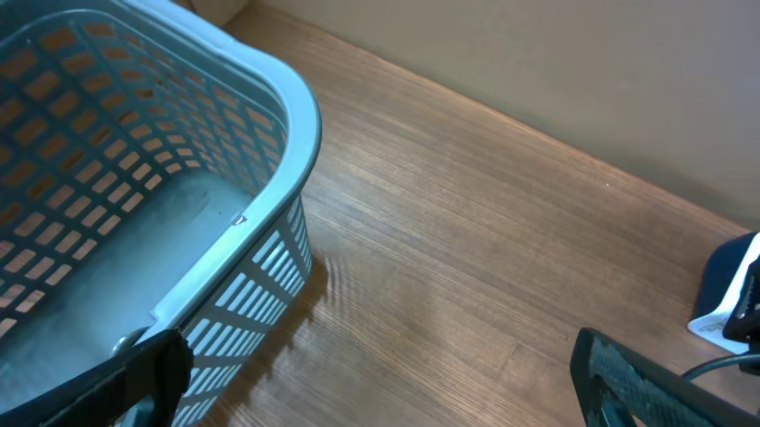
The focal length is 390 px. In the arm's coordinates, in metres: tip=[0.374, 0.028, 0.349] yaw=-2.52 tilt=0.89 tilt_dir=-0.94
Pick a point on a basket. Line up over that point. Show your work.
Basket: at (159, 119)
Where the gripper would land: (383, 383)
Error right in the image: about -0.242 m
Error up in the image: about 0.257 m
Image right, in the arm's axes = (cos(yaw), sin(yaw)) = (cos(-2.52), sin(-2.52)) = (-0.813, -0.582)
Image up, in the arm's axes = (-sin(yaw), cos(yaw)) = (0.582, -0.813)
Move = error right * image right + error up * image up = -0.242 * (-0.813, -0.582) + 0.257 * (0.582, -0.813) = (0.346, -0.068) m
Goal = tip + move = (0.374, 0.028) + (0.346, -0.068) = (0.720, -0.040) m
Distance to move = sqrt(0.346^2 + (-0.068)^2) = 0.353 m
Lined up before moving (within 0.02 m)? 0.353 >= 0.02, so no
